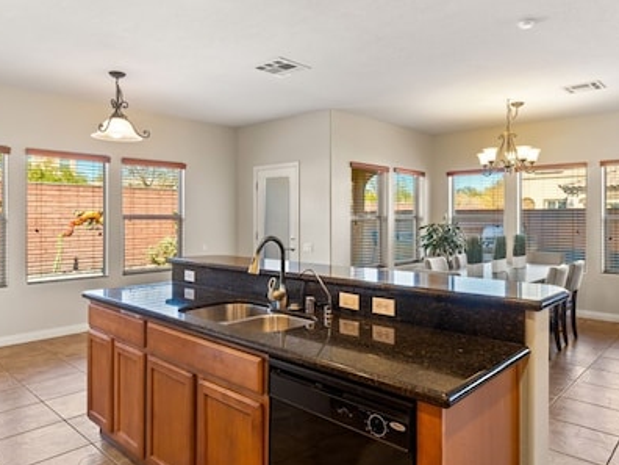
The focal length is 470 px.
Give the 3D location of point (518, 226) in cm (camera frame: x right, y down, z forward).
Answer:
(308, -10, 695)

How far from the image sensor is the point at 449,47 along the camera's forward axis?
3.74 metres

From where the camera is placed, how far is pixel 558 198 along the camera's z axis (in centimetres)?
663

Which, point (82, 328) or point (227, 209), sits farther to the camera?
point (227, 209)

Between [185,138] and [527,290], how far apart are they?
17.7 ft

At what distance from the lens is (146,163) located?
601 centimetres

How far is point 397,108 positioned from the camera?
5889 mm

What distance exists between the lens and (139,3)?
9.70ft

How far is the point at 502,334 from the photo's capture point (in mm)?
1859

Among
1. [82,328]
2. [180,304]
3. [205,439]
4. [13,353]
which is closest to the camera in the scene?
[205,439]

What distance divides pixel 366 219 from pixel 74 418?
4.44 metres

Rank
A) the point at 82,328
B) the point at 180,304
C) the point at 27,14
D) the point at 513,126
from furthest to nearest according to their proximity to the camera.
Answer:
the point at 513,126 → the point at 82,328 → the point at 27,14 → the point at 180,304

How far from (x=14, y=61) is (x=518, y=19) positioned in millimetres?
4131

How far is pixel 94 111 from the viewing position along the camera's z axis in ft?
18.1

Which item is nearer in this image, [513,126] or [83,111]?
[83,111]

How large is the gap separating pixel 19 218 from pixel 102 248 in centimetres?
98

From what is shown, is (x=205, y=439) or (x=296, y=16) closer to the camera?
(x=205, y=439)

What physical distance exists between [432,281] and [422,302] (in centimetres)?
28

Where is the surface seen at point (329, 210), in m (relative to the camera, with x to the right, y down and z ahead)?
(0.25, -0.29, 5.94)

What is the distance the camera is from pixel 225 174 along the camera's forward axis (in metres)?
7.00

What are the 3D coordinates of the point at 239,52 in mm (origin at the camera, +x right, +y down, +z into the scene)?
(-585, -1515, 3872)

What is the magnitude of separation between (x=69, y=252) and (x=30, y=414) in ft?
8.27

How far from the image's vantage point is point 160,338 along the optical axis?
92.3 inches
